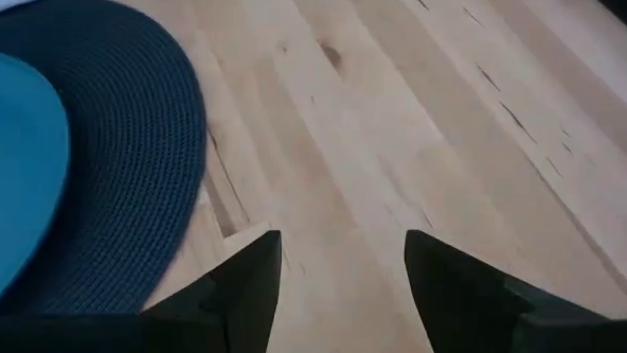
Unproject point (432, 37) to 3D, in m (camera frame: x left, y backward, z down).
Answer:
(-0.100, -0.292, -0.117)

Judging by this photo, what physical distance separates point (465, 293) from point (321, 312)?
6.20 inches

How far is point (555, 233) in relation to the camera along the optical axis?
0.729 ft

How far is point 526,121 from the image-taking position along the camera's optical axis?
0.837 feet

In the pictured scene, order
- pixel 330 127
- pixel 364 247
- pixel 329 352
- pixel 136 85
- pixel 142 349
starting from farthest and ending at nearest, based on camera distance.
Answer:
1. pixel 136 85
2. pixel 330 127
3. pixel 364 247
4. pixel 329 352
5. pixel 142 349

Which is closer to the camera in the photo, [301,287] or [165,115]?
[301,287]

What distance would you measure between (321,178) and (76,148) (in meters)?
0.200

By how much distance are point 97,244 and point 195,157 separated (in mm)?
92

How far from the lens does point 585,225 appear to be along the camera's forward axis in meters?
0.223

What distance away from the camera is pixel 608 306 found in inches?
8.00

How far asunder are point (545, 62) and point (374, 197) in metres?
0.180

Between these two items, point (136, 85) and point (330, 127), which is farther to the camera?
point (136, 85)

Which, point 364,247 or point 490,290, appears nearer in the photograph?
point 490,290

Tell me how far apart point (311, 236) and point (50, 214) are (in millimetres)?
188

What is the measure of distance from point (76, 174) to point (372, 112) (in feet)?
0.772

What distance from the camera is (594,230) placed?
221mm

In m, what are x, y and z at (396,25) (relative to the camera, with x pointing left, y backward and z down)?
(-0.072, -0.300, -0.130)

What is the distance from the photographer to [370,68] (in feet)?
0.935

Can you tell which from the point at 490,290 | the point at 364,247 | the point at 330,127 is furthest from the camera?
the point at 330,127

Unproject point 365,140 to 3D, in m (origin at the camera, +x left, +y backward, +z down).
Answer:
(-0.039, -0.259, -0.027)

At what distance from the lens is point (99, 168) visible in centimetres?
26.5

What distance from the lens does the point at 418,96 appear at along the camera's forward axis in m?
0.270

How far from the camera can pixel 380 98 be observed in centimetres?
27.3
